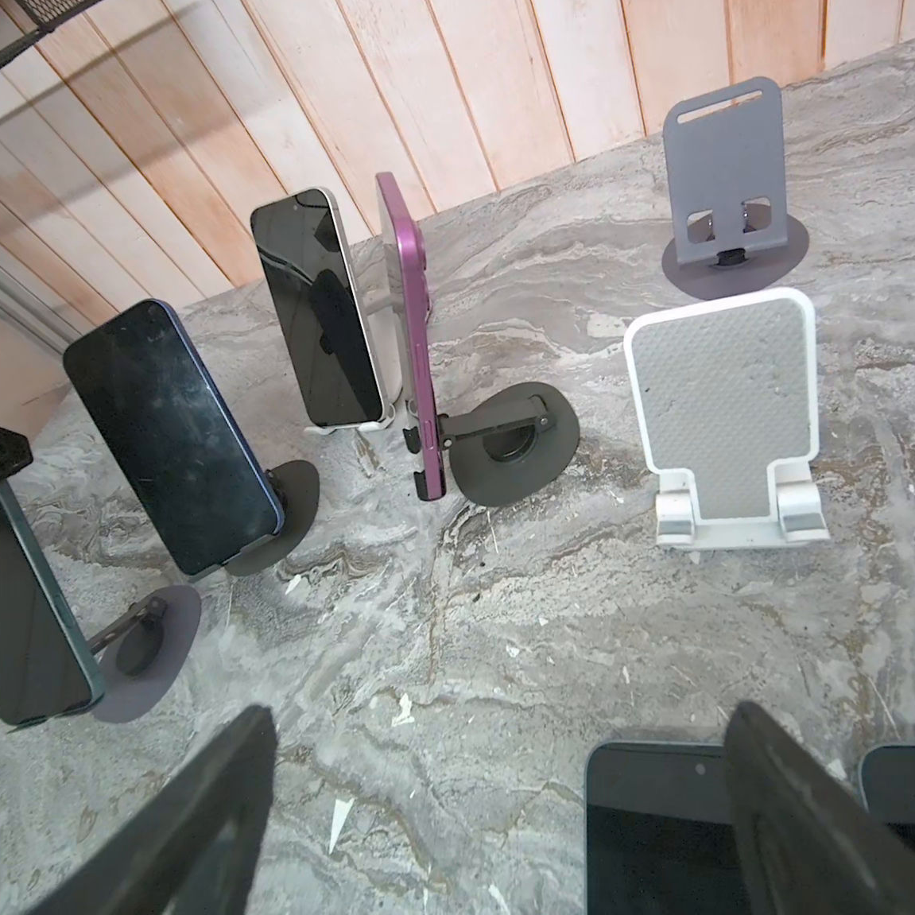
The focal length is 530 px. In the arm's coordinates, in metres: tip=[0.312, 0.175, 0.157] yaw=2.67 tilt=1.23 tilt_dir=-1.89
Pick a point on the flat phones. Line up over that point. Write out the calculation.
Flat phones: pixel (655, 836)
Where the gripper would land: (651, 833)
Error right in the image ≈ 0.000 m
Error up in the image ≈ -0.001 m
Image right, in the arm's axes = (cos(yaw), sin(yaw)) = (cos(2.67), sin(2.67)) = (-0.891, 0.454)
Image up, in the arm's axes = (-sin(yaw), cos(yaw)) = (-0.454, -0.891)
Move = error right · image right + error up · image up = 0.000 · (-0.891, 0.454) + (-0.001) · (-0.454, -0.891) = (0.000, 0.001) m
Target = tip + move = (0.312, 0.175) + (0.000, 0.001) = (0.312, 0.176) m
Distance to move = √(0.000² + 0.001²) = 0.001 m
Lined up already (within 0.02 m)? 0.001 < 0.02, so yes
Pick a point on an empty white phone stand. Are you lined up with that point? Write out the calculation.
Empty white phone stand: pixel (723, 415)
Where the gripper would land: (651, 833)
Error right in the image ≈ 0.063 m
Error up in the image ≈ 0.119 m
Image right, in the arm's axes = (cos(yaw), sin(yaw)) = (cos(2.67), sin(2.67)) = (-0.891, 0.454)
Image up, in the arm's axes = (-sin(yaw), cos(yaw)) = (-0.454, -0.891)
Move = error right · image right + error up · image up = 0.063 · (-0.891, 0.454) + 0.119 · (-0.454, -0.891) = (-0.110, -0.077) m
Target = tip + move = (0.312, 0.175) + (-0.110, -0.077) = (0.202, 0.098) m
Distance to move = √((-0.110)² + (-0.077)²) = 0.134 m
Lined up (within 0.02 m)? 0.134 ≥ 0.02, so no
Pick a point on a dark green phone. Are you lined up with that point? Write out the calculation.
Dark green phone: pixel (3, 598)
Where the gripper would land: (651, 833)
Error right in the image ≈ -0.300 m
Error up in the image ≈ 0.103 m
Image right, in the arm's axes = (cos(yaw), sin(yaw)) = (cos(2.67), sin(2.67)) = (-0.891, 0.454)
Image up, in the arm's axes = (-sin(yaw), cos(yaw)) = (-0.454, -0.891)
Move = error right · image right + error up · image up = -0.300 · (-0.891, 0.454) + 0.103 · (-0.454, -0.891) = (0.221, -0.228) m
Target = tip + move = (0.312, 0.175) + (0.221, -0.228) = (0.533, -0.053) m
Distance to move = √(0.221² + (-0.228)²) = 0.318 m
Lined up (within 0.02 m)? 0.318 ≥ 0.02, so no
